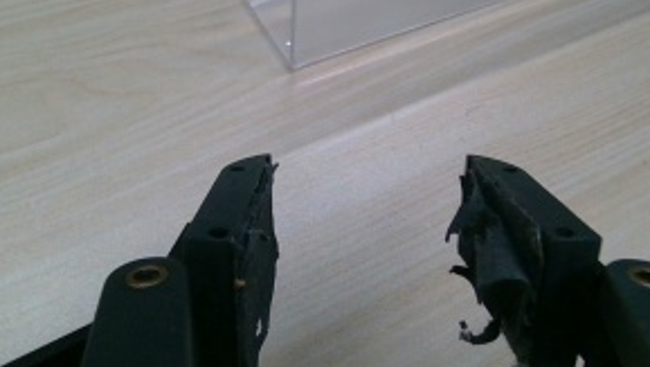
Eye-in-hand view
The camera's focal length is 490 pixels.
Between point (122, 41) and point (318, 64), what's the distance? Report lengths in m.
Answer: Best guess: 0.08 m.
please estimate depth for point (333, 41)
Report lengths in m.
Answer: I'd say 0.19 m.
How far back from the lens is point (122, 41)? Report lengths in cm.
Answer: The depth is 19 cm.
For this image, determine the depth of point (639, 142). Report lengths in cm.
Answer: The depth is 18 cm.
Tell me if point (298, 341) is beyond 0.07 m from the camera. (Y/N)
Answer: Y
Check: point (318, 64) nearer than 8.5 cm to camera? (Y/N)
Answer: N
